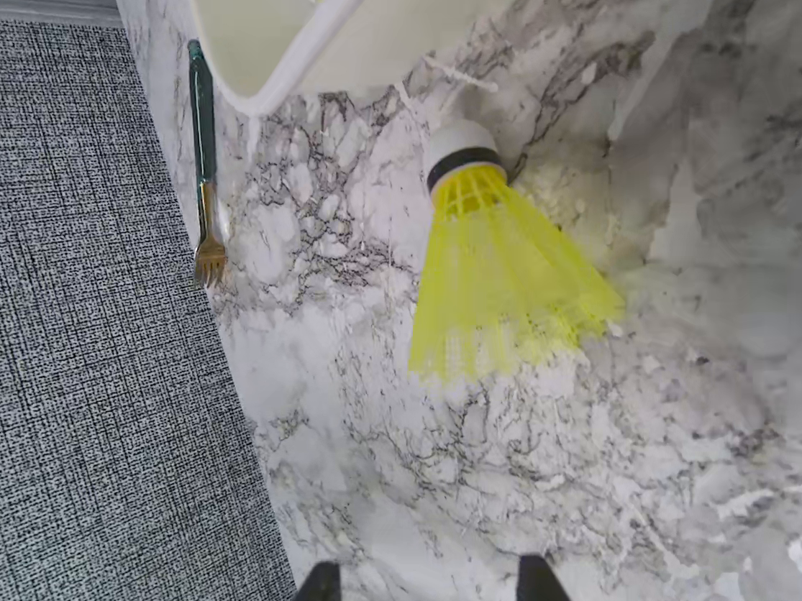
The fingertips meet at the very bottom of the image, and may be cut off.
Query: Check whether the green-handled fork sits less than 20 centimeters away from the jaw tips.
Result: no
